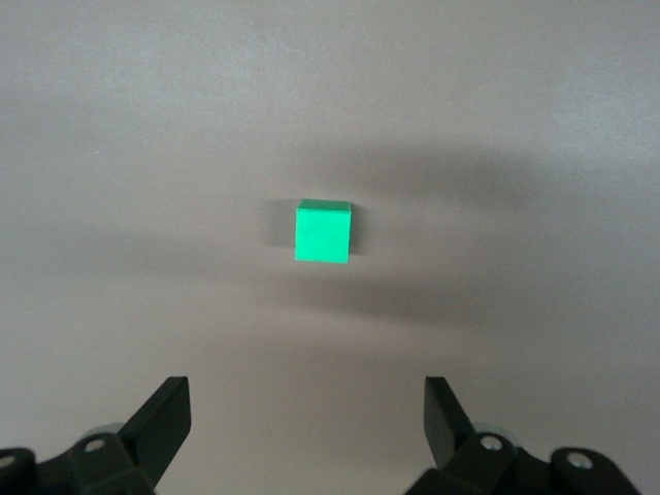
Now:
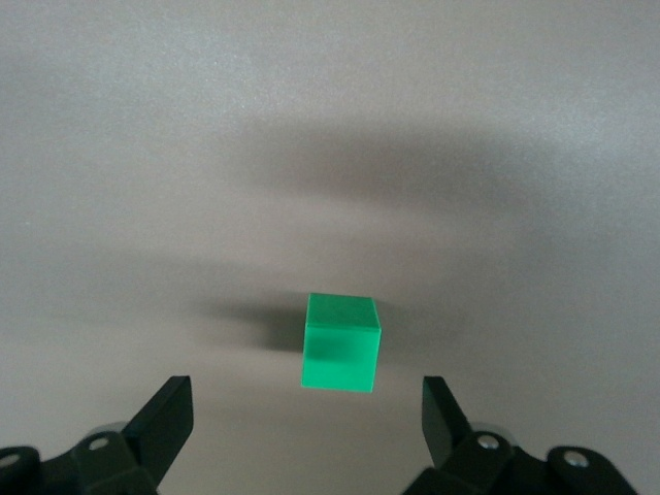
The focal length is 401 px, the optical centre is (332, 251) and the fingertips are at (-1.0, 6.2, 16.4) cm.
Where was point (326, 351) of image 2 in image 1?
[312, 230]
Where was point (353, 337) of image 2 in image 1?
[331, 219]
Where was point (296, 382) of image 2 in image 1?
[290, 263]
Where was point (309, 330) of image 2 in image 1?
[299, 214]
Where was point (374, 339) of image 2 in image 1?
[346, 219]
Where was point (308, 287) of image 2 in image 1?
[300, 195]
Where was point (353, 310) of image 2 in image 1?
[333, 205]
